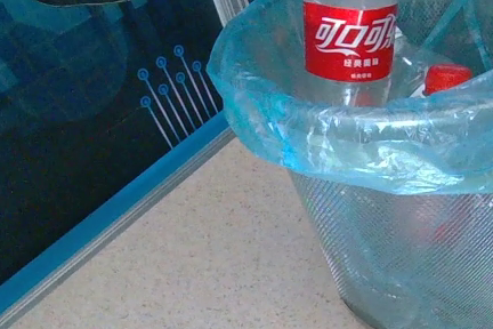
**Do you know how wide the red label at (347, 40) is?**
Width-wise, the red label at (347, 40) comes in at 5.8 cm.

